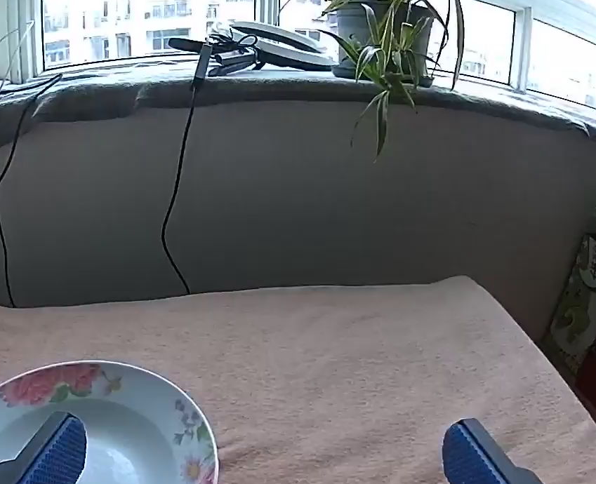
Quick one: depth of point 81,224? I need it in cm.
~47.5 centimetres

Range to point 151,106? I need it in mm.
~450 millimetres

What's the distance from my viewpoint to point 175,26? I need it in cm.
~113.2 centimetres

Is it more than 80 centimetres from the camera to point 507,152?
no

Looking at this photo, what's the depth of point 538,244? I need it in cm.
~65.9 centimetres

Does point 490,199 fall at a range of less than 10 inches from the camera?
no

